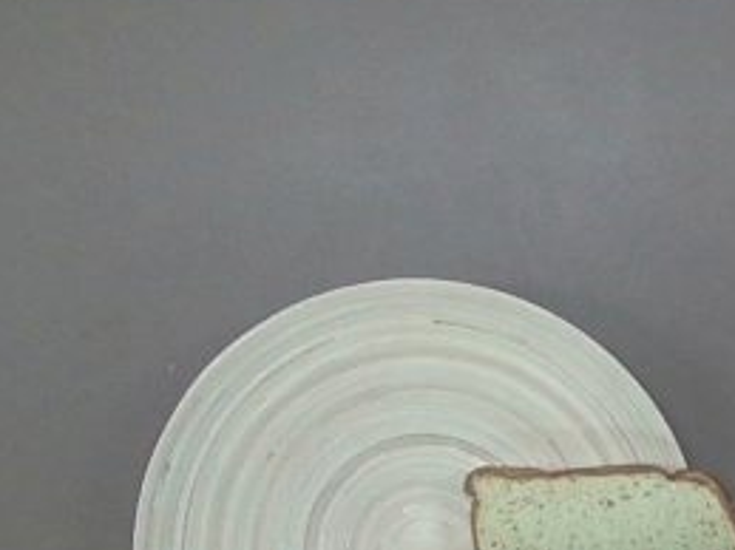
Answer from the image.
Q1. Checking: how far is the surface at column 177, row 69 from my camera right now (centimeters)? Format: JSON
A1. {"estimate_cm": 62.9}

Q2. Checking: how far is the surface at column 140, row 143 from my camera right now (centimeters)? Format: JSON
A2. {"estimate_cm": 63.1}

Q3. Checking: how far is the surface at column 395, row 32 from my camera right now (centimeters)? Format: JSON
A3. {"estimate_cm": 61.3}

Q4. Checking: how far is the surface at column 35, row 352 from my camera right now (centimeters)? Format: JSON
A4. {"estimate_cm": 63.6}

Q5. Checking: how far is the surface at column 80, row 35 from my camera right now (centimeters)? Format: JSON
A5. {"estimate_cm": 63.7}

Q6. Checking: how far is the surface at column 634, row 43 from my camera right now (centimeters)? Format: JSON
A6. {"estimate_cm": 59.4}

